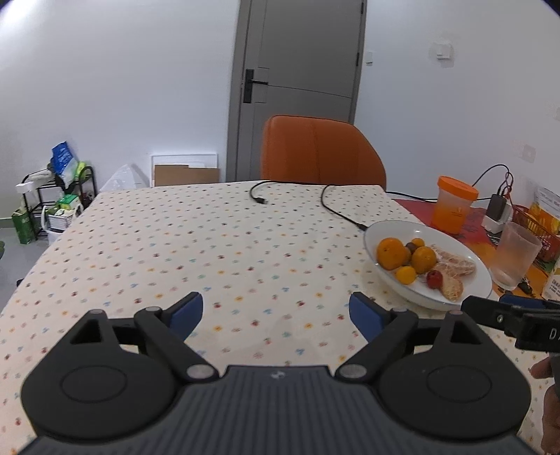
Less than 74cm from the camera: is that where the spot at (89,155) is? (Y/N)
N
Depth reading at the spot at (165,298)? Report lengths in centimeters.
approximately 26cm
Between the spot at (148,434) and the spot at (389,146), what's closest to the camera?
the spot at (148,434)
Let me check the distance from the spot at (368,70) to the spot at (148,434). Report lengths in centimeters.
approximately 197cm
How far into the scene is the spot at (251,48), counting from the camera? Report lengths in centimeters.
approximately 138cm
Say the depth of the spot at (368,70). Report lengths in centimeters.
approximately 148cm
